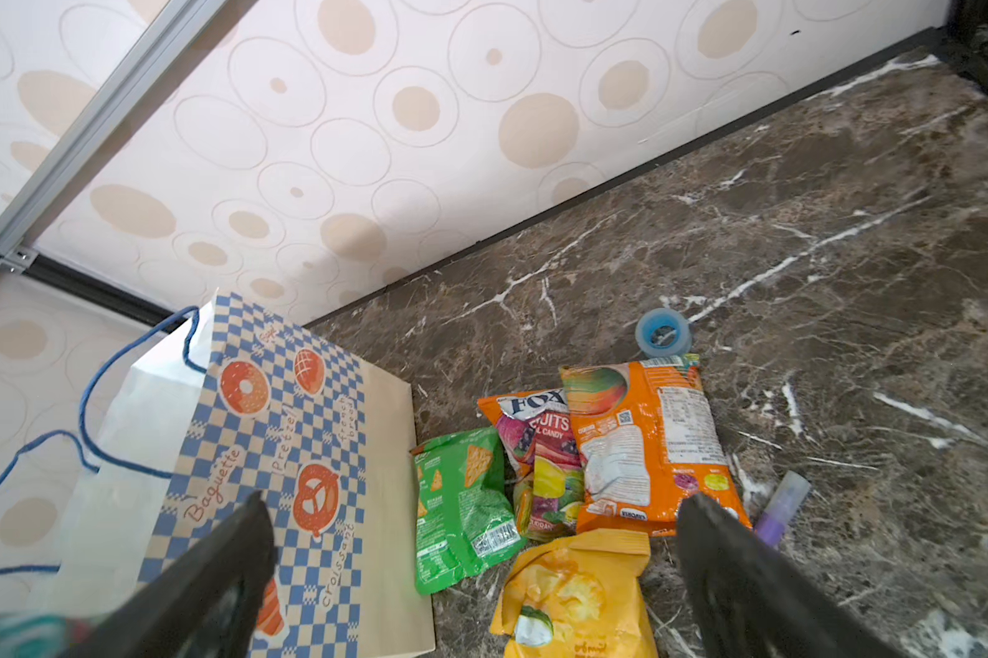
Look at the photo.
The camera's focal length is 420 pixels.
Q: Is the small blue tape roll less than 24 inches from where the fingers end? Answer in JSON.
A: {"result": true}
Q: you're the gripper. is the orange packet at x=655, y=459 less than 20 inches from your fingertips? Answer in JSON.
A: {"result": true}
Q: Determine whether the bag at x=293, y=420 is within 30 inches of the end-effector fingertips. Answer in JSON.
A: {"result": true}
